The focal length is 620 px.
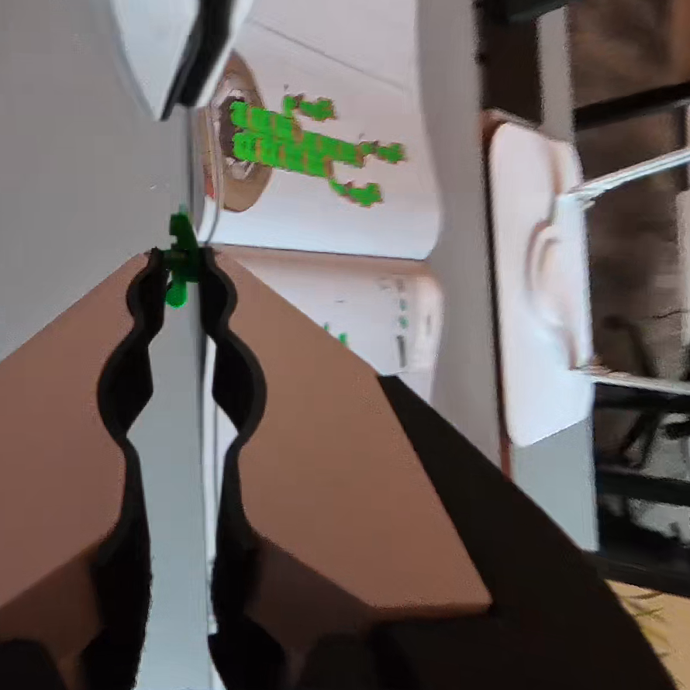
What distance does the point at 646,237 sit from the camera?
3750 millimetres

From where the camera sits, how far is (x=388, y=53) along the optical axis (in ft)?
1.156

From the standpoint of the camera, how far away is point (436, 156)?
0.398 m

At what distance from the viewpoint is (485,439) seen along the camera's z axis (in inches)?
17.57

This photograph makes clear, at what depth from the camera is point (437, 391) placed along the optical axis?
39.6cm

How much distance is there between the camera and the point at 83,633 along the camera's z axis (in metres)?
0.069

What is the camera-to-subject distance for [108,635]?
0.201 meters

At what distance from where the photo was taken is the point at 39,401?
83 millimetres
